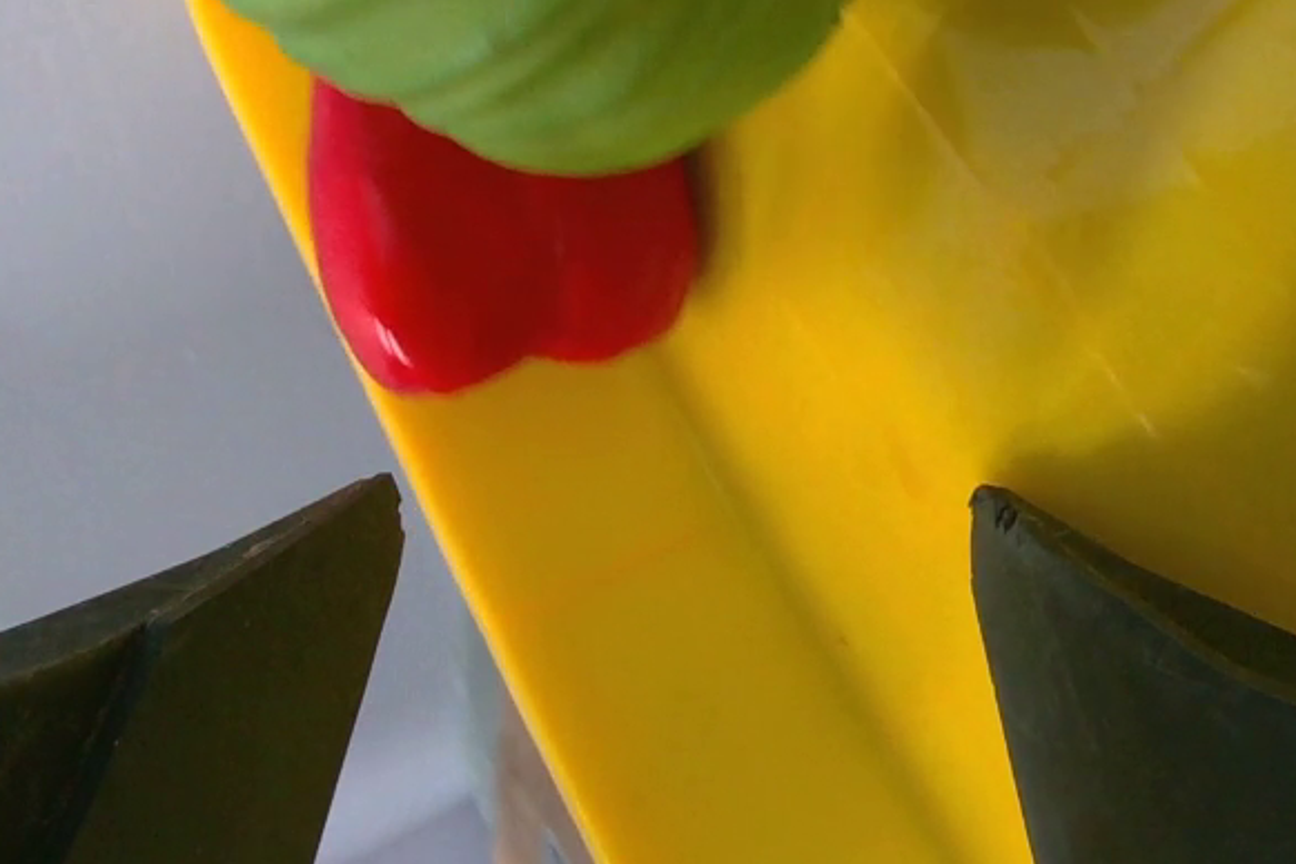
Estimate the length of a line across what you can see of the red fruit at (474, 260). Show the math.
Real size ≈ 6.5 cm
Edge pixels: (310, 224), (677, 306)
Size in pixels = √((677 - 310)² + (306 - 224)²) = 376 px
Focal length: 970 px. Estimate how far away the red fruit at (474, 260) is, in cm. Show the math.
Depth = focal length · real size / size in pixels = 970 · 6.5 / 376 = 16.8 cm
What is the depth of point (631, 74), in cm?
8.9
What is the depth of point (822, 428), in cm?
18.2
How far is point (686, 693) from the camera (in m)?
0.199
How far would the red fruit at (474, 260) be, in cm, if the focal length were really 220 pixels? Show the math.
Depth = focal length · real size / size in pixels = 220 · 6.5 / 376 = 3.8 cm
